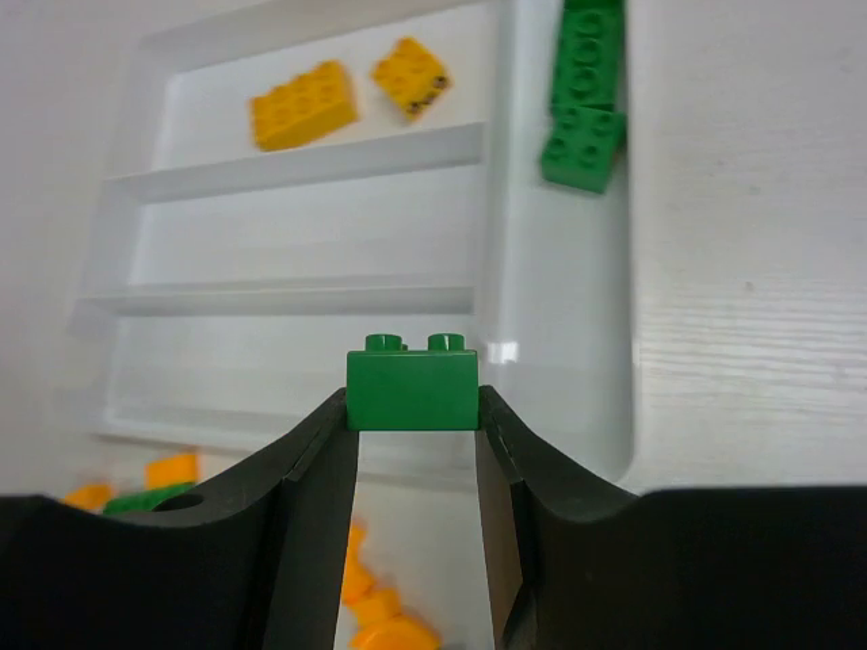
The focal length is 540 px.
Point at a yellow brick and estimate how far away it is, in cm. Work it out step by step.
Location: (411, 75)
Endpoints: (389, 55), (434, 100)
Span in the image = sqrt((434 - 389)**2 + (100 - 55)**2) = 64 px
Physical span ~ 3.4 cm
Distance from the camera = focal length * physical span / span in the image = 540 * 3.4 / 64 = 28.7 cm
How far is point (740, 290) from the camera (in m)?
0.225
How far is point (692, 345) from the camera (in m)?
0.228
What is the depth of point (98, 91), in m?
0.425
